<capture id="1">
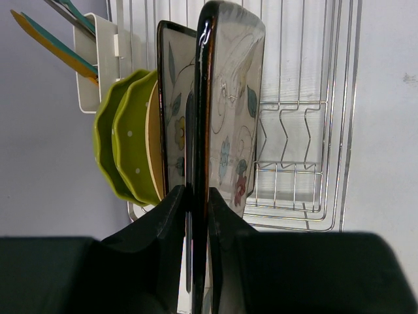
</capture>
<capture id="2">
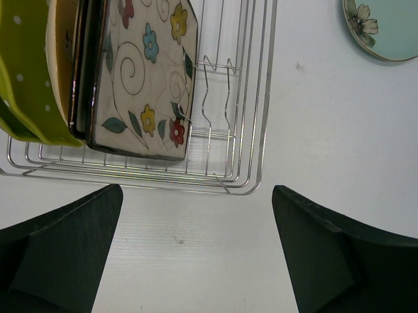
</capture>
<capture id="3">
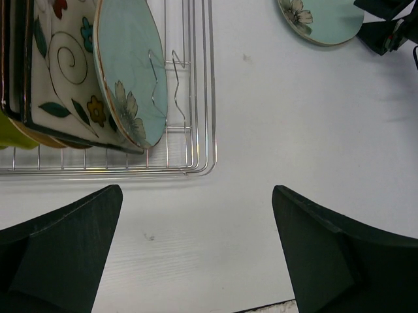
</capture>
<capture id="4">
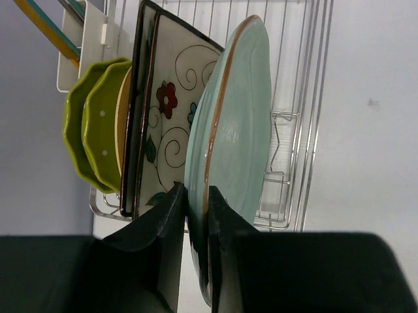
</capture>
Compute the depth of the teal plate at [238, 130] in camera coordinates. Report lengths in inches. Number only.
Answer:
8.0
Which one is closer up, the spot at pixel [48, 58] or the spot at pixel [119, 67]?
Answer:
spot at pixel [119, 67]
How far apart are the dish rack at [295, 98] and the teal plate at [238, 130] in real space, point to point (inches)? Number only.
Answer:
10.2
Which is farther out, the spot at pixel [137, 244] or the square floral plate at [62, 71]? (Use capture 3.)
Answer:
spot at pixel [137, 244]
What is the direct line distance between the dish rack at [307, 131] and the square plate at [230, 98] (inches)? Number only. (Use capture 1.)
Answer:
10.7
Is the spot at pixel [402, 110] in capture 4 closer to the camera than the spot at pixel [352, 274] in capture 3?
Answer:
No
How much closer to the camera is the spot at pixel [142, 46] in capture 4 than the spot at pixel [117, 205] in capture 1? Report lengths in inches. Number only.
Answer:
11.8
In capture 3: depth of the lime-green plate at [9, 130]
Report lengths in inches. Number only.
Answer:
10.3
